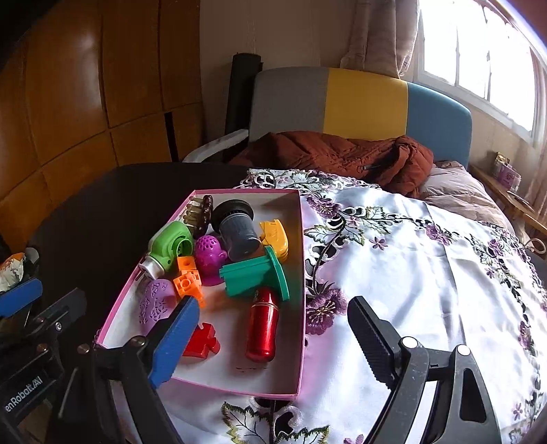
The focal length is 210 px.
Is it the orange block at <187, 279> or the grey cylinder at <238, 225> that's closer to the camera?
the orange block
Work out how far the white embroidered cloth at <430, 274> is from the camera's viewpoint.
approximately 236 mm
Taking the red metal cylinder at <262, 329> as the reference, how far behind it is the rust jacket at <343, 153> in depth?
approximately 556 mm
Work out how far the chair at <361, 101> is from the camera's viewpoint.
approximately 782 mm
